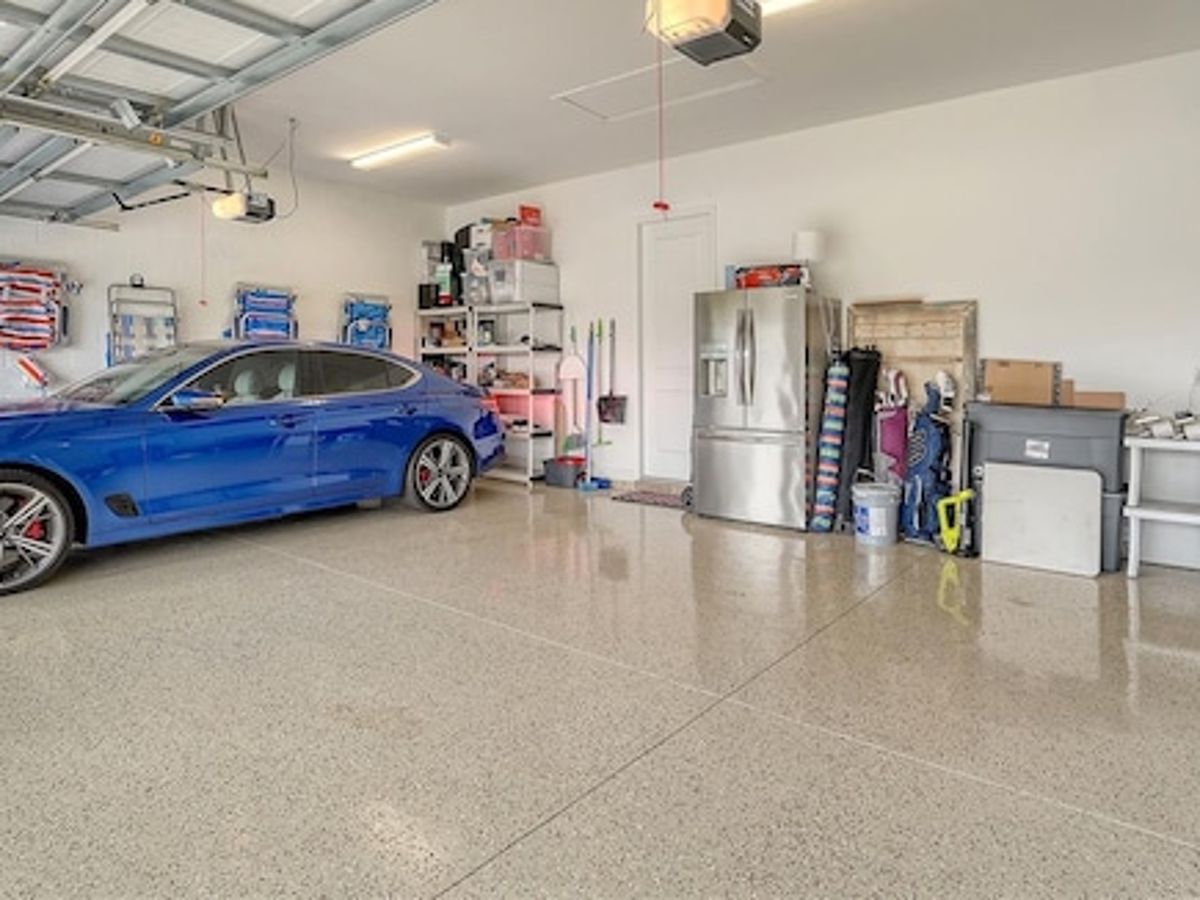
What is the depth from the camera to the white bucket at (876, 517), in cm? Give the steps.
Edges: (875, 482), (875, 544)
Real span across the line of sight ≈ 39.6 cm
Apparent span = 544 - 482 = 62 px
Focal length ≈ 720 px
Depth = focal length * real span / apparent span = 720 * 39.6 / 62 = 459.9 cm
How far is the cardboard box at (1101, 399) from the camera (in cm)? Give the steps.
Edges: (1070, 399), (1126, 400)
Real span across the line of sight ≈ 32.4 cm
Apparent span = sqrt((1126 - 1070)^2 + (400 - 399)^2) = 56 px
Depth = focal length * real span / apparent span = 720 * 32.4 / 56 = 416.6 cm
